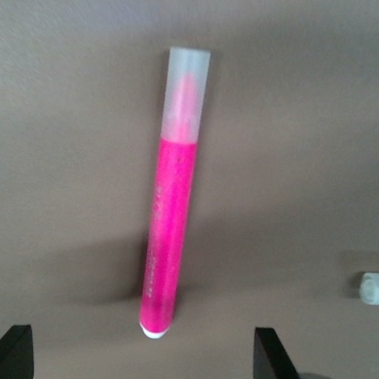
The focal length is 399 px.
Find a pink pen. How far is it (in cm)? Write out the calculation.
Pixel: (174, 239)
Edge pixels: (154, 191), (190, 196)
Size in pixels = √((190 - 154)² + (196 - 191)²) = 36 px
Physical size ≈ 1.6 cm
Depth = focal length · physical size / size in pixels = 399 · 1.6 / 36 = 17.7 cm
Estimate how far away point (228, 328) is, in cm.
20.4
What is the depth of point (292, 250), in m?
0.19
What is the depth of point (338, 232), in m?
0.19
